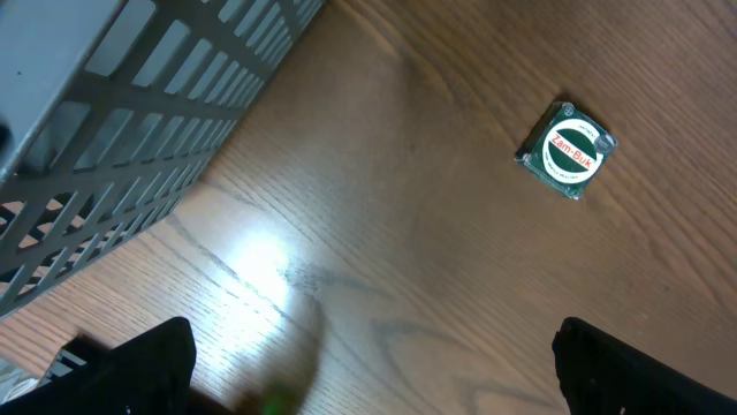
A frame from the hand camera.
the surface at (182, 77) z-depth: 6.4 inches
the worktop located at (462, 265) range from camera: 14.2 inches
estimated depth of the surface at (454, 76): 13.2 inches
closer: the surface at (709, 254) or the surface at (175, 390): the surface at (175, 390)
